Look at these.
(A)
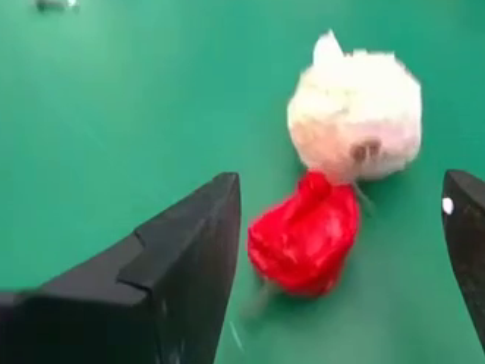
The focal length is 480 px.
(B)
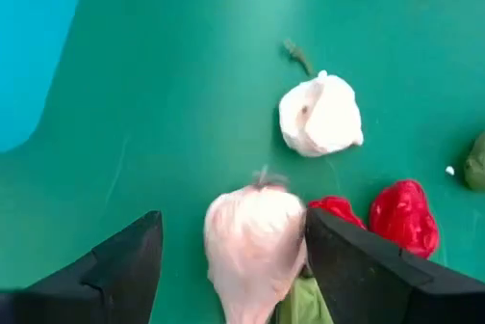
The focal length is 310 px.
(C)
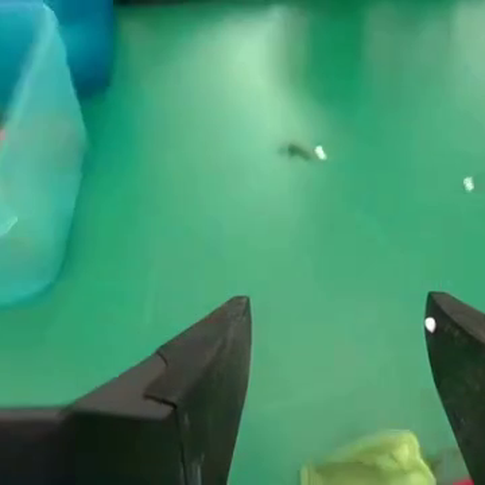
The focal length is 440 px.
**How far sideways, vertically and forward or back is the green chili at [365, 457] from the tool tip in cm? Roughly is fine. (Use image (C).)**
right: 1 cm; down: 6 cm; forward: 1 cm

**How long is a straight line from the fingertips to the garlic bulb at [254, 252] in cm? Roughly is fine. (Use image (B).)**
approx. 2 cm

